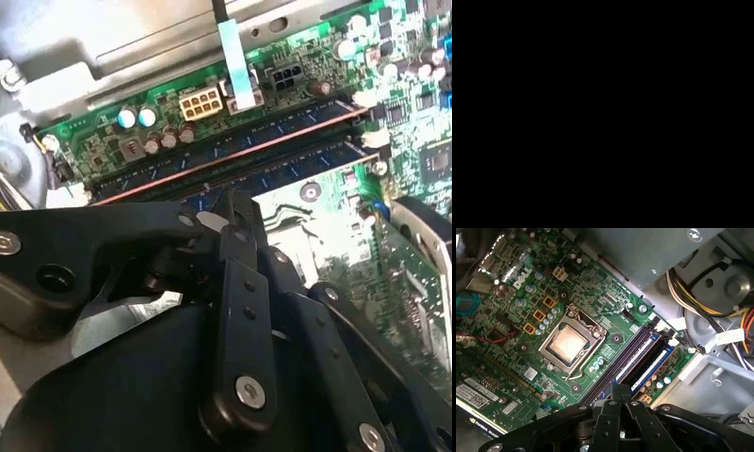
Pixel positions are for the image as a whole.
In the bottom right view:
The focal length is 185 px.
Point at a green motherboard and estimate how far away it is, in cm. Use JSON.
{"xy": [517, 294], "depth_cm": 20.1}
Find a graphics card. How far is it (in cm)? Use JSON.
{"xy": [483, 401], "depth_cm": 15.4}
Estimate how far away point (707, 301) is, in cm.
20.8
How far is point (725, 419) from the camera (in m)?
0.209
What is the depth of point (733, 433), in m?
0.085
